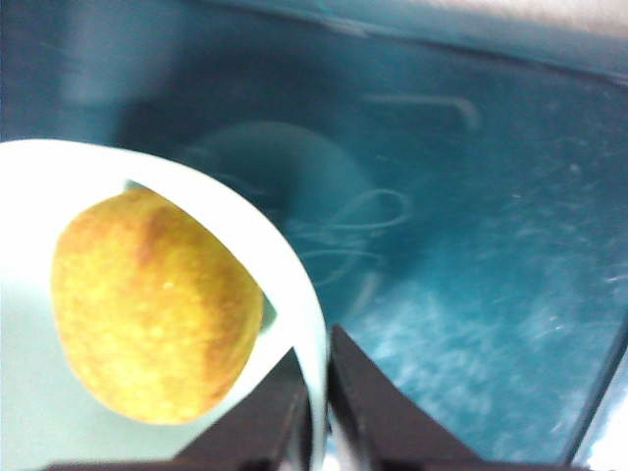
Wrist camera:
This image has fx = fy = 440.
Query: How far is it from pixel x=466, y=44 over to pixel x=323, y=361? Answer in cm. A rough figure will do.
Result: 10 cm
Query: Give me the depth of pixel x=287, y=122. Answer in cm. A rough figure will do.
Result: 15 cm
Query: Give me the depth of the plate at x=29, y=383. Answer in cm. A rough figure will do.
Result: 13 cm
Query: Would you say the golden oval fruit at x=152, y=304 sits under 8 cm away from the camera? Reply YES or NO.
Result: NO
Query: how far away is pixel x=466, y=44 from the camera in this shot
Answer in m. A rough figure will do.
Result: 0.13 m
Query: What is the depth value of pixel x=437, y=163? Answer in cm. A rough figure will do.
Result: 14 cm
